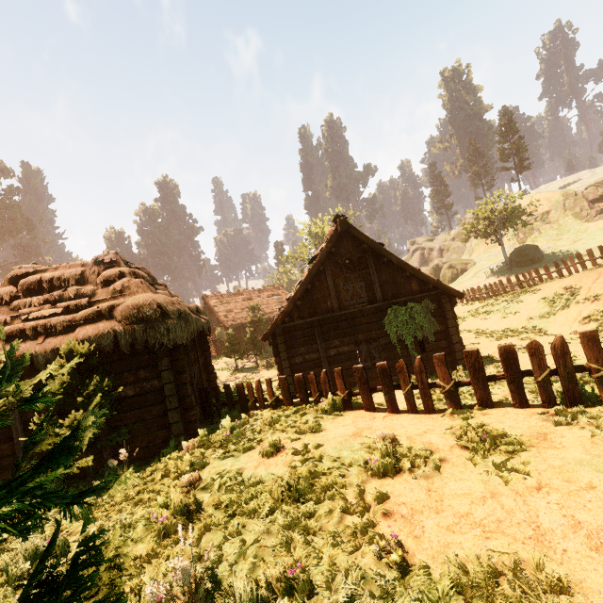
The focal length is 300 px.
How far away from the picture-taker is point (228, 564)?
343 cm

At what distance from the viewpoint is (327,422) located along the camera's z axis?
7.01 meters

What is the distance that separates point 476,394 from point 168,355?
7.76 meters

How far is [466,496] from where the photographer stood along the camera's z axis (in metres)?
3.72

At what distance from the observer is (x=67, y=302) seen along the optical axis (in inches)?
344

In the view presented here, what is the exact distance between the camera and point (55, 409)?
8227mm

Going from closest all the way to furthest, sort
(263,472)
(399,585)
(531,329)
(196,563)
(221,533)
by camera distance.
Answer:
(399,585), (196,563), (221,533), (263,472), (531,329)

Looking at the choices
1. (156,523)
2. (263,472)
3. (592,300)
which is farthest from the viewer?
(592,300)

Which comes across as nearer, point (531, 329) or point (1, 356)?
point (1, 356)

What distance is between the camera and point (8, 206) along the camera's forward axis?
201 feet

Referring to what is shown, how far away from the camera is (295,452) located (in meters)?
5.76

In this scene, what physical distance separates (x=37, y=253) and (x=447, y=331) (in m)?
83.4

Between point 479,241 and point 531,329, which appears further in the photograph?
point 479,241

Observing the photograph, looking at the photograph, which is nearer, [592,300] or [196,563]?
[196,563]

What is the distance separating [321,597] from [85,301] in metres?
9.16

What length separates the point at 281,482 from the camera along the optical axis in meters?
4.34

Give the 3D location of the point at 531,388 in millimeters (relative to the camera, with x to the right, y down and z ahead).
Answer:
(7605, 2877, 9953)

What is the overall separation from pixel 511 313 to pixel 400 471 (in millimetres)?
20907

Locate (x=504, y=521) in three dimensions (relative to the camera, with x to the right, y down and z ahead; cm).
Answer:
(219, 237, 325)

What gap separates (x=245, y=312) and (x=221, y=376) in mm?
14074

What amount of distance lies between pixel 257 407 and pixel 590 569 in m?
8.48

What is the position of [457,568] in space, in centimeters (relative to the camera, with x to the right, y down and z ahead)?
(145, 249, 281)

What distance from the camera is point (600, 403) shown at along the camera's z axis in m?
5.57
